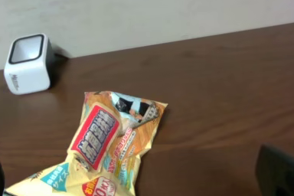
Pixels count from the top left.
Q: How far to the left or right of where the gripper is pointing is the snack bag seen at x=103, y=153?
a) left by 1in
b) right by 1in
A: a
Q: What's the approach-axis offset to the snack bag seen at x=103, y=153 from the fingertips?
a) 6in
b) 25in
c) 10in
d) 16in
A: a
